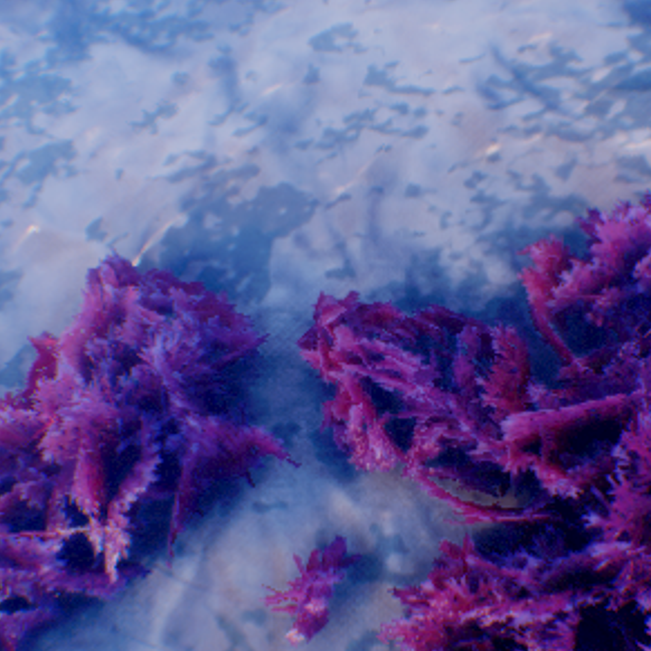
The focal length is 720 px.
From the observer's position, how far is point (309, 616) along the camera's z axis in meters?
3.08

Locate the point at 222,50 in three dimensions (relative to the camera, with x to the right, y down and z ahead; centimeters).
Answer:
(-83, -231, 642)

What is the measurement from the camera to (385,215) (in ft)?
14.9

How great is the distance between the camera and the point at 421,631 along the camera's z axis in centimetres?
260

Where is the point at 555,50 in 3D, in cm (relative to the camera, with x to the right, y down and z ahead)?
(160, -186, 494)

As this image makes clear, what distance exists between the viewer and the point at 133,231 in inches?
209

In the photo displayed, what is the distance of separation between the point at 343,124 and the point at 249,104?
37.3 inches

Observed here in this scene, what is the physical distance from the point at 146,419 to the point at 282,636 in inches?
50.0

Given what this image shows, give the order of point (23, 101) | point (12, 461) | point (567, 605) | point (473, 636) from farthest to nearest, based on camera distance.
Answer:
1. point (23, 101)
2. point (12, 461)
3. point (473, 636)
4. point (567, 605)

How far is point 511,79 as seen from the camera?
4.91 m

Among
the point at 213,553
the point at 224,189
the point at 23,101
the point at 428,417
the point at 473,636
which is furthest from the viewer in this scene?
the point at 23,101

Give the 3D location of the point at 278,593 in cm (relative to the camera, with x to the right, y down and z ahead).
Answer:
(-19, 119, 308)

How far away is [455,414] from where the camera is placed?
3.13m

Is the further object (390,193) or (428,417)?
(390,193)

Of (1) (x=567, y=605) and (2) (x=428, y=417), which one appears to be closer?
(1) (x=567, y=605)

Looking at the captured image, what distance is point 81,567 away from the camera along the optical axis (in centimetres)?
349

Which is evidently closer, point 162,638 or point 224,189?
point 162,638

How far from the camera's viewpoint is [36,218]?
5828 mm

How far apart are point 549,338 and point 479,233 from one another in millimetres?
1146

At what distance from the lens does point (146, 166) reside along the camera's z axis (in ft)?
18.9

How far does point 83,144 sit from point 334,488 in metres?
4.10

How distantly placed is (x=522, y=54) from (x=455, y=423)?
3.06m

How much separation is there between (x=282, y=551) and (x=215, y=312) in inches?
60.0
